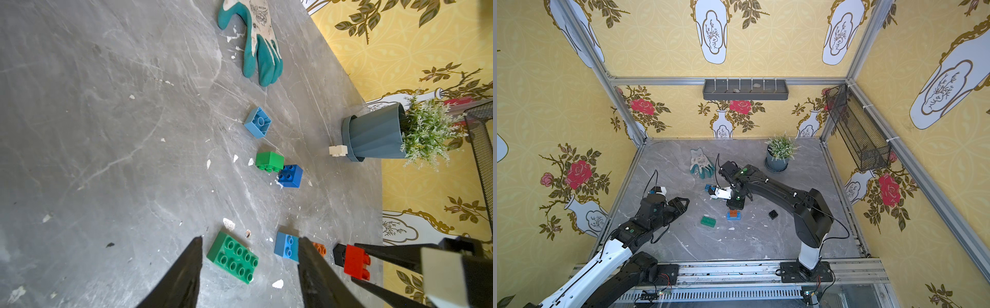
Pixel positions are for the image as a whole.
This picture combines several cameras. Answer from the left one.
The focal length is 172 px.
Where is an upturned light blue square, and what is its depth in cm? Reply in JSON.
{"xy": [258, 121], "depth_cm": 25.9}
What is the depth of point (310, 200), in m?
0.359
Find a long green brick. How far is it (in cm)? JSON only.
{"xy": [232, 257], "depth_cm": 20.8}
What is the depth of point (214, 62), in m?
0.246
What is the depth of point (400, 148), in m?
0.401
